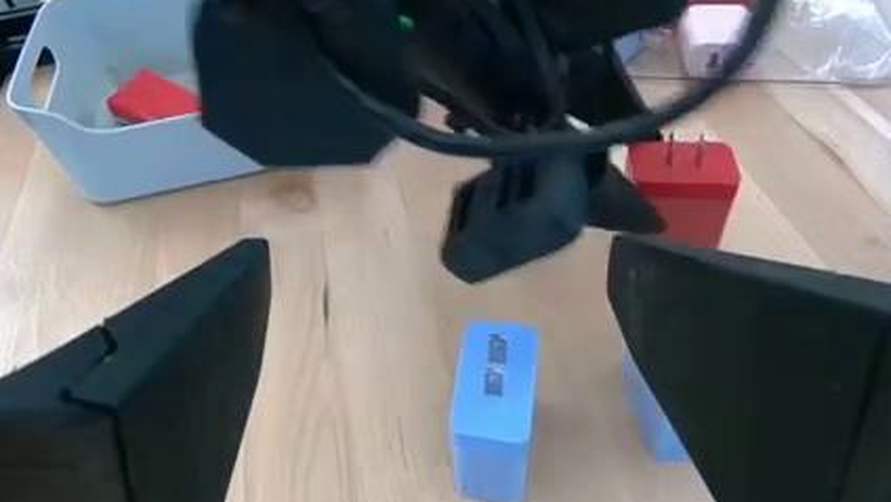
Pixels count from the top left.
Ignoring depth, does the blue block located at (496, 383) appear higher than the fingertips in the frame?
No.
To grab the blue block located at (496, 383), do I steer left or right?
I'd say right.
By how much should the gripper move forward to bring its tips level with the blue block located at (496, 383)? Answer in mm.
The blue block located at (496, 383): 102 mm.
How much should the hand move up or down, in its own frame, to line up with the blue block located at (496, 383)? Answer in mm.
About 106 mm down.
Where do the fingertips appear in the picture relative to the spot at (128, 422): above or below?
In the picture, the fingertips are above the spot at (128, 422).
